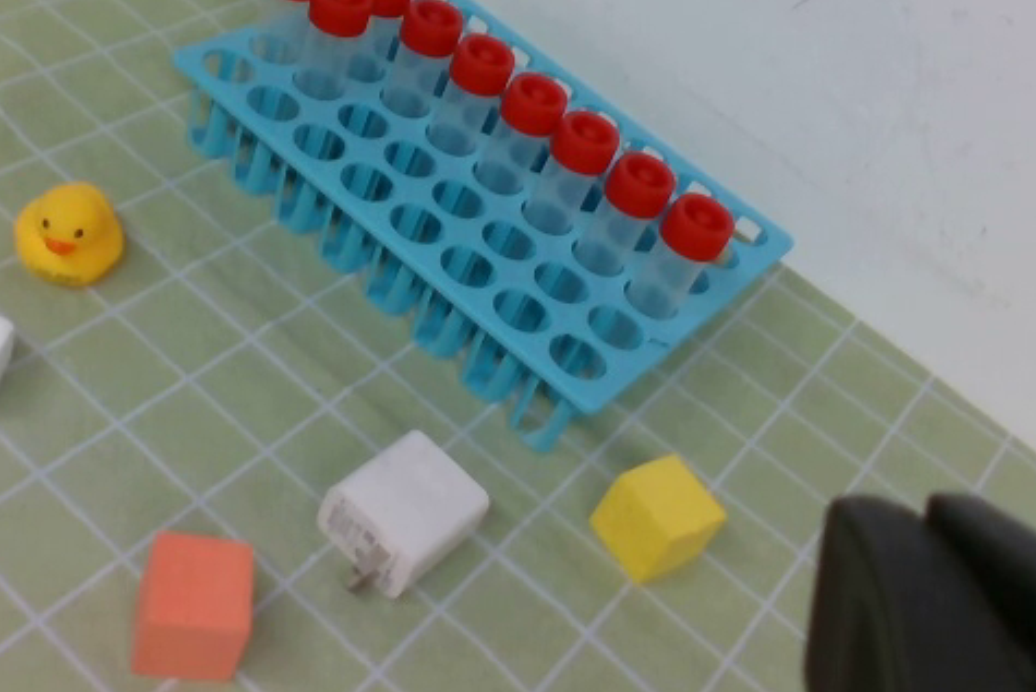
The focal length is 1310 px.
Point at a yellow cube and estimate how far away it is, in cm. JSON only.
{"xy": [657, 518], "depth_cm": 54.2}
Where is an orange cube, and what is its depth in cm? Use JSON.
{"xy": [195, 607], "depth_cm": 45.2}
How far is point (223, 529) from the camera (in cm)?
52.2
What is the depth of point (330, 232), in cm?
65.8
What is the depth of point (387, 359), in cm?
61.5
